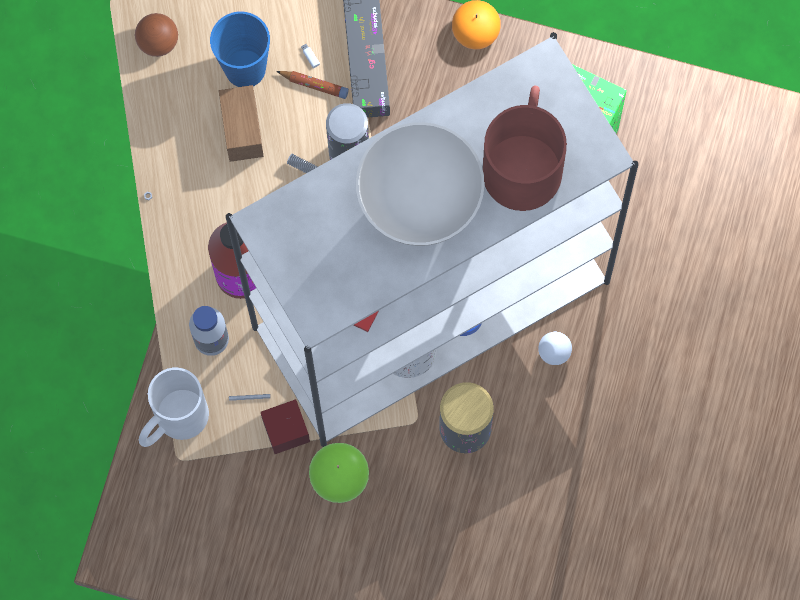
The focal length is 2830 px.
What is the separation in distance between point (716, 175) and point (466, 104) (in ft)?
2.009

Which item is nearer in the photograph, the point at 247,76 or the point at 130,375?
the point at 247,76

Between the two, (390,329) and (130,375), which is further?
(130,375)

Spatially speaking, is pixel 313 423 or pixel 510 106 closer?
pixel 510 106

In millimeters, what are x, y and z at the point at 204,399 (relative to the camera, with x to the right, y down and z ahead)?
(-244, 124, 3530)

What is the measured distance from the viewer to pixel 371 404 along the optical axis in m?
3.594

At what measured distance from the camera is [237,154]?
3660mm

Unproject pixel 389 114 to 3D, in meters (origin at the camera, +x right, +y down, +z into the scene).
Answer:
(-0.014, -0.242, 3.694)

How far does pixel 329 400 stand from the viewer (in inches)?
134.87

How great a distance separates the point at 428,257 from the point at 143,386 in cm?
62.6

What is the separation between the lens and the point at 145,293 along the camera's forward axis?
4.423m

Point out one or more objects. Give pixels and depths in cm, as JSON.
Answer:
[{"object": "marker", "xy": [315, 83], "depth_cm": 369.6}, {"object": "bottle", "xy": [208, 330], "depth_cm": 352.4}]

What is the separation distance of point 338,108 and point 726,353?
586 millimetres

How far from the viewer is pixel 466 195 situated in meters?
3.125

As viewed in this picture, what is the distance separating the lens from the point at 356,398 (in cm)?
359.6

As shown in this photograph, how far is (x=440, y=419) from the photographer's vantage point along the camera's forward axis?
3508 millimetres

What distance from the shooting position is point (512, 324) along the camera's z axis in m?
3.619

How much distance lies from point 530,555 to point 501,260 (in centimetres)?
45.1
